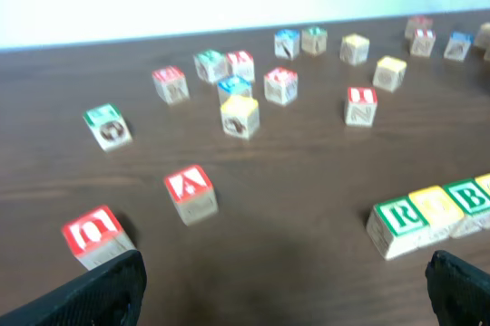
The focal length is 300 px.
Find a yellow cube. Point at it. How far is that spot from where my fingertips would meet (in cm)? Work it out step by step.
Where the fingertips would meet: pixel (282, 267), depth: about 9.5 cm
Yellow cube: pixel (440, 211), depth: about 21.0 cm
Ahead = object depth - fingertip depth = 21.0 - 9.5 = 11.5 cm
Right of the fingertips: about 11.2 cm
Down from the fingertips: about 0.1 cm
Straight-line distance = sqrt(ahead^2 + right^2 + down^2) = sqrt(11.5^2 + 11.2^2 + 0.1^2) = 16.1 cm
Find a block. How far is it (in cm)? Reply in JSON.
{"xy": [97, 239], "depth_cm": 19.2}
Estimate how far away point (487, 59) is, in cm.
45.6
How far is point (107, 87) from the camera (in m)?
0.389
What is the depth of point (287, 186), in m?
0.268
